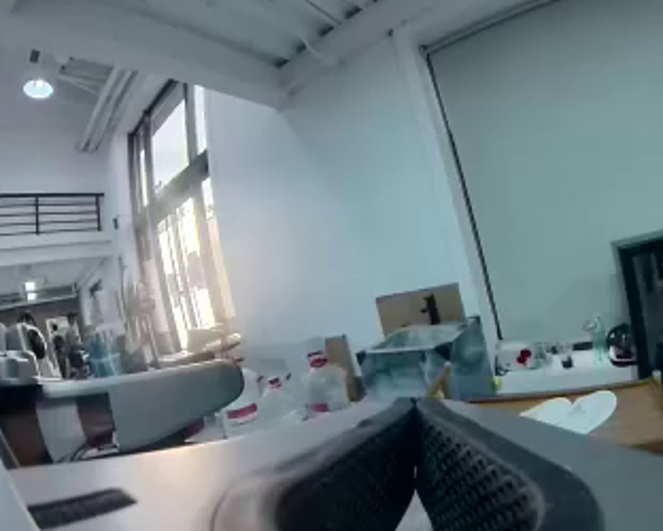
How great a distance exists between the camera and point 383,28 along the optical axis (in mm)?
1836

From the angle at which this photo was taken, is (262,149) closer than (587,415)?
No

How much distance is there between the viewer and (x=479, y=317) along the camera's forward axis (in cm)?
166.6

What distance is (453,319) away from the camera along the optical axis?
178.1cm

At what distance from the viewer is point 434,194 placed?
1.80 metres

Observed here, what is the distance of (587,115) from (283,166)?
7.363 ft

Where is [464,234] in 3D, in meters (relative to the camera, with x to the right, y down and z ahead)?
(0.771, -0.178, 1.755)

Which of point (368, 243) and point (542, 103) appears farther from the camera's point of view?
point (368, 243)

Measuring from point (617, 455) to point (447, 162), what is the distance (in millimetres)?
1971

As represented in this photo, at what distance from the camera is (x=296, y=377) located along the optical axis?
216.7cm

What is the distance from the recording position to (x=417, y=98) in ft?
5.90

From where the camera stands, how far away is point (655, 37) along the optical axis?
0.94 meters

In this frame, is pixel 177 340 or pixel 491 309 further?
pixel 177 340

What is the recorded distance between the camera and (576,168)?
1396 millimetres

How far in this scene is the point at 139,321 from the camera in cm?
522.2

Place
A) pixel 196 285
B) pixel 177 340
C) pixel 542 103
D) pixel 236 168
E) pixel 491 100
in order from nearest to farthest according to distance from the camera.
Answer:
pixel 542 103, pixel 491 100, pixel 236 168, pixel 196 285, pixel 177 340

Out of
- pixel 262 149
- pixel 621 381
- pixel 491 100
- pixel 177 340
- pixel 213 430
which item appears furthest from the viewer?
pixel 177 340

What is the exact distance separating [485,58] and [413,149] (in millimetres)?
796

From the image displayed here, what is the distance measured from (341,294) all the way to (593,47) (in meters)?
2.34

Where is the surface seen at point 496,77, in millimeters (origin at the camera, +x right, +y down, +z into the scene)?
(982, -1196, 1628)

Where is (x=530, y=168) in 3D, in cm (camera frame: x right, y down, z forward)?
(114.3, -57.1, 157.6)

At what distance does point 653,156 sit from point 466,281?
1.30 metres

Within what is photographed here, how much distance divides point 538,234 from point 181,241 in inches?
172.94
